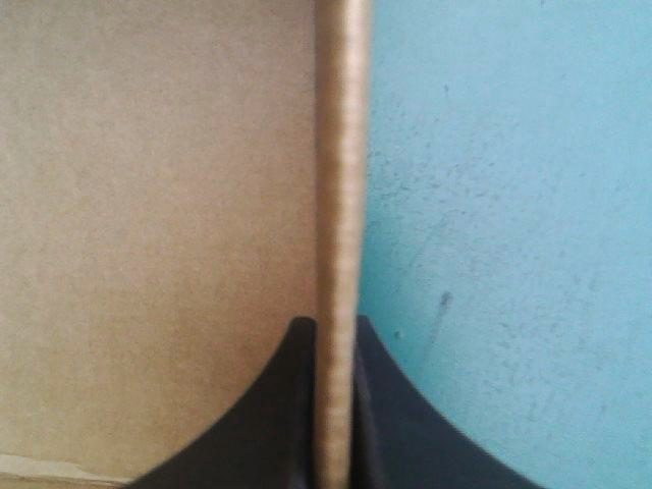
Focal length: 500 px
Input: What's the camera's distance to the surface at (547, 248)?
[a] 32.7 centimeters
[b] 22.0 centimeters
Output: [a] 32.7 centimeters
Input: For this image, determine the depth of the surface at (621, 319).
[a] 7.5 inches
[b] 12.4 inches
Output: [b] 12.4 inches
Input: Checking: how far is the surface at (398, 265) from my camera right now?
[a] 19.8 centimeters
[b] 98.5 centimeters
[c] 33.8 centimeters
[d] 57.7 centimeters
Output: [c] 33.8 centimeters
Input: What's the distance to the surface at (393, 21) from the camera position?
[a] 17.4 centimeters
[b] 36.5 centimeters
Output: [b] 36.5 centimeters
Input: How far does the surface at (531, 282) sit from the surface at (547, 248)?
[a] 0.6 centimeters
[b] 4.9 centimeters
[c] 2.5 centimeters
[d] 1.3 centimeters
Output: [c] 2.5 centimeters
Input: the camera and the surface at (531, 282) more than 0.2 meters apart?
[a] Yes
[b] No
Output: [a] Yes
